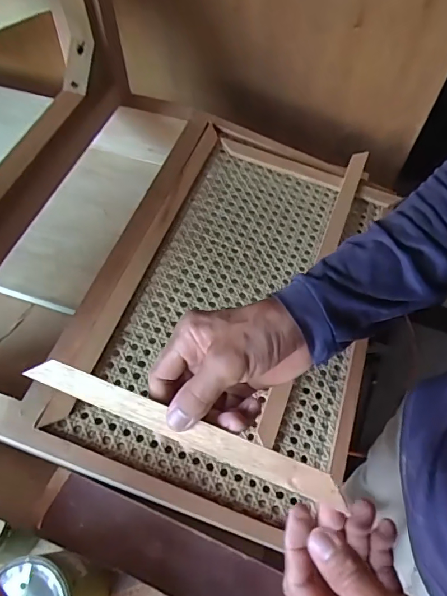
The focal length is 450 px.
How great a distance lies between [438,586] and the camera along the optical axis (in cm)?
40.8

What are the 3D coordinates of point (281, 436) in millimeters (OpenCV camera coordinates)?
(57, 137, 442)

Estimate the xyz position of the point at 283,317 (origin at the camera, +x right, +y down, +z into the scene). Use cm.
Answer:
(4.1, 1.3, 30.6)

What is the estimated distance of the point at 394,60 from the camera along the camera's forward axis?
0.583m

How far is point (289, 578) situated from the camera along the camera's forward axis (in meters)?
0.296

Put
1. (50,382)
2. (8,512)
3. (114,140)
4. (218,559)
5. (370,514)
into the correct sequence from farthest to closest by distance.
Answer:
(114,140) > (8,512) > (218,559) > (50,382) > (370,514)

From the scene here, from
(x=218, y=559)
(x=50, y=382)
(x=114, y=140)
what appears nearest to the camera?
(x=50, y=382)

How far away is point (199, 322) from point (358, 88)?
48.5 cm

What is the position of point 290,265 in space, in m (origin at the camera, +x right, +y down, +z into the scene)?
(0.081, -0.039, 0.542)

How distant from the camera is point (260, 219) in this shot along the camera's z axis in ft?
1.861

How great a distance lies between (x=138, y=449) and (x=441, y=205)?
32.9cm

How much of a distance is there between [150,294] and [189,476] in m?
0.190

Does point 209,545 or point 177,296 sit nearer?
point 209,545

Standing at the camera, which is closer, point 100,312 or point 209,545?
point 209,545

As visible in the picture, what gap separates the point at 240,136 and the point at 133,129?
0.159 meters

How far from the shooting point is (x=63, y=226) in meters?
0.612

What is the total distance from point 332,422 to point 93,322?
0.265m

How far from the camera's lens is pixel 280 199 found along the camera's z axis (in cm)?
58.9

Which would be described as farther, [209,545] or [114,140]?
[114,140]

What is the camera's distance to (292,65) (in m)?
0.785

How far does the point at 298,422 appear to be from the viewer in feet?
1.486

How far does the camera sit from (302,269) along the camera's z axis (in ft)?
1.791

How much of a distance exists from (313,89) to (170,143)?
0.224 m
